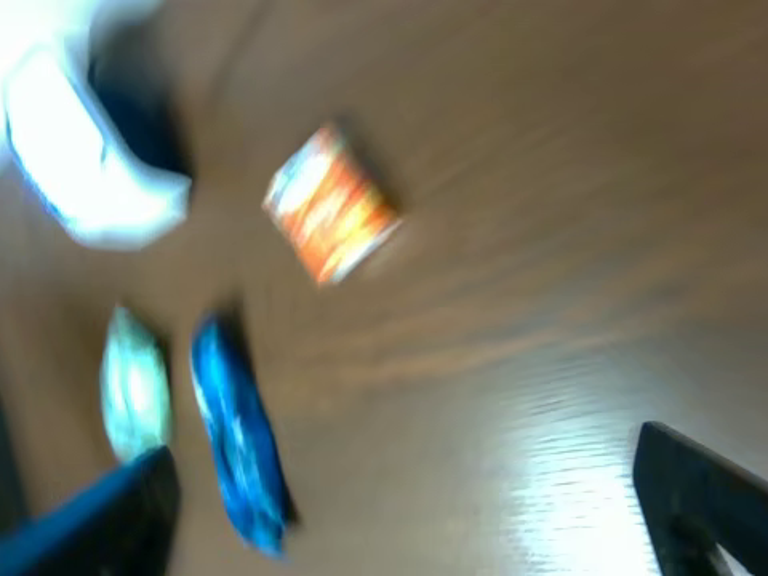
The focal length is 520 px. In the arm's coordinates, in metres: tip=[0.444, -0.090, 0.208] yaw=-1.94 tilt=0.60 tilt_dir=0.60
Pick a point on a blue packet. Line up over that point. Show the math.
Blue packet: at (245, 455)
Spot straight below the gripper: (591, 313)
Gap right in the image ≈ -0.250 m
Gap up in the image ≈ -0.130 m
Image right, in the arm's axes = (cos(yaw), sin(yaw)) = (cos(-1.94), sin(-1.94)) = (-0.361, -0.933)
Image up, in the arm's axes = (-sin(yaw), cos(yaw)) = (0.933, -0.361)
Move = gap right × image right + gap up × image up = -0.250 × (-0.361, -0.933) + (-0.130) × (0.933, -0.361) = (-0.031, 0.280) m
Target = tip + move = (0.444, -0.090) + (-0.031, 0.280) = (0.413, 0.190) m
Distance to move = √((-0.031)² + 0.280²) = 0.282 m
Already lined up (within 0.02 m)? 0.282 ≥ 0.02, so no
